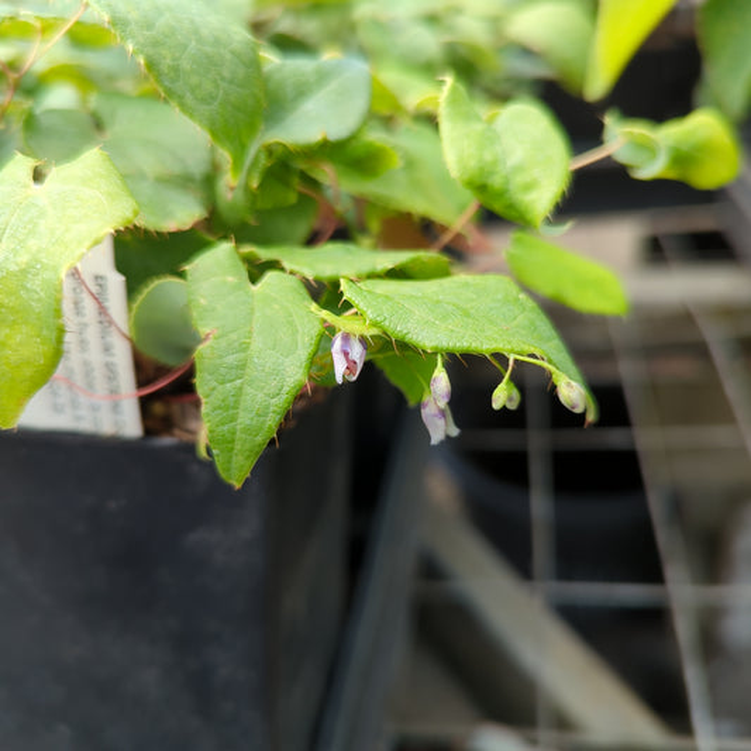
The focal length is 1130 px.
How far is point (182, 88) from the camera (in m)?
0.226
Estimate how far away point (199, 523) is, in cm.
26.8
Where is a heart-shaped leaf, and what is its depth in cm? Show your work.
Position in the image: (247, 354)
Endpoints: (233, 247), (241, 483)
Span in the image = sqrt((241 - 233)^2 + (483 - 247)^2) = 236 px
True span: about 4.5 cm
Distance = focal length * true span / span in the image = 1130 * 4.5 / 236 = 21.5 cm
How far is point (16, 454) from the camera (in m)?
0.268
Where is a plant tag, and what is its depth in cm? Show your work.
Position in the image: (92, 357)
Endpoints: (83, 431), (103, 240)
Span in the image = sqrt((103 - 83)^2 + (431 - 240)^2) = 192 px
True span: about 4.3 cm
Distance = focal length * true span / span in the image = 1130 * 4.3 / 192 = 25.3 cm
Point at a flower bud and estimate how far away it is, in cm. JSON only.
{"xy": [433, 420], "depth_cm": 22.2}
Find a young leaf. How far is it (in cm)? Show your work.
Position in the image: (465, 317)
Endpoints: (341, 286), (564, 345)
Span in the image = sqrt((564 - 341)^2 + (345 - 286)^2) = 231 px
True span: about 4.4 cm
Distance = focal length * true span / span in the image = 1130 * 4.4 / 231 = 21.5 cm
